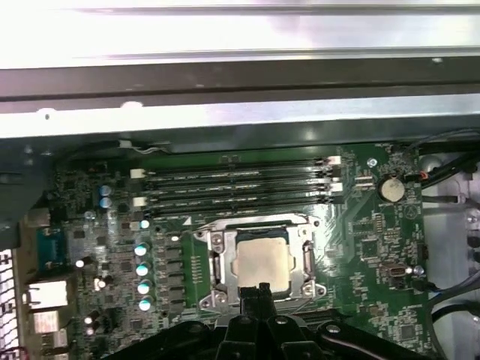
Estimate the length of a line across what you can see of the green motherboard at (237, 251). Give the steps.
Actual span ≈ 28.9 cm
Endpoints: (67, 256), (425, 247)
Span in pixels = sqrt((425 - 67)^2 + (256 - 247)^2) = 358 px
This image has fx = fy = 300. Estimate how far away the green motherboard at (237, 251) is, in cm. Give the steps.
Depth = focal length * actual span / span in pixels = 300 * 28.9 / 358 = 24.2 cm
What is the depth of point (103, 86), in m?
0.083
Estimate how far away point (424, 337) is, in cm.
25.3
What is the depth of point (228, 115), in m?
0.087
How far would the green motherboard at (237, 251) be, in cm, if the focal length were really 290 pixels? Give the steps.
Depth = focal length * actual span / span in pixels = 290 * 28.9 / 358 = 23.4 cm
